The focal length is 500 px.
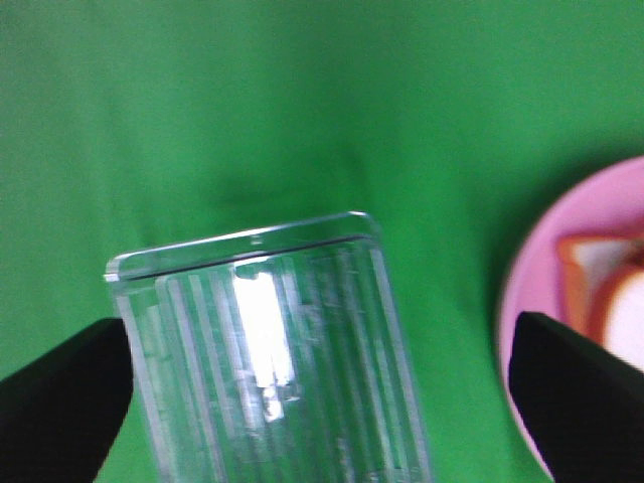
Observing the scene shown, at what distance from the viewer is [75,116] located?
27.9cm

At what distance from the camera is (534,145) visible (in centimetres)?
29.1

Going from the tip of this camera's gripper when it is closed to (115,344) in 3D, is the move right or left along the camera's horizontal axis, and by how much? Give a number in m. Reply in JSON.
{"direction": "left", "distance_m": 0.045}

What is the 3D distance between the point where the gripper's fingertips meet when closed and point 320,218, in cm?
17.0

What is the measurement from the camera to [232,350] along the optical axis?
289 mm

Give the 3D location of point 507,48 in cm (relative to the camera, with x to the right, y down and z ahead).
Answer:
(10.8, -9.8, 28.7)

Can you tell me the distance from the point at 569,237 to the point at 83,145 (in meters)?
0.277

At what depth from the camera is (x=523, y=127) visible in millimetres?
290

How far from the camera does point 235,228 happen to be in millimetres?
286

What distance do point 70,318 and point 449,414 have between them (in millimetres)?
227

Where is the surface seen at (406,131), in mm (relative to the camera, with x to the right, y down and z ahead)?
(50, -51, 287)

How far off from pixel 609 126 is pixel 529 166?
0.052 meters

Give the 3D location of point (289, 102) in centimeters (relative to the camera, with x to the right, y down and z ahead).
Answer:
(-1.8, -6.7, 28.4)

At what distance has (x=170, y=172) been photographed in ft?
0.928

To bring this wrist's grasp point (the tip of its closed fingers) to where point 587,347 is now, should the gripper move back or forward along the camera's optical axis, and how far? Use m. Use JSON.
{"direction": "back", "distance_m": 0.022}

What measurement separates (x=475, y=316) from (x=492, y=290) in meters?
0.018

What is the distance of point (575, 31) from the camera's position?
0.947 ft

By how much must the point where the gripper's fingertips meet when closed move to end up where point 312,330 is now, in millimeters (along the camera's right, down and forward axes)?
(-4, 33, 169)

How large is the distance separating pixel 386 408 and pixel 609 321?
131mm

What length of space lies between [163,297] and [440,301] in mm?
161

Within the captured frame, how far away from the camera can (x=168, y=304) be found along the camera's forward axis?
0.285 m

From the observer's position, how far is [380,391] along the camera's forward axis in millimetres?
294
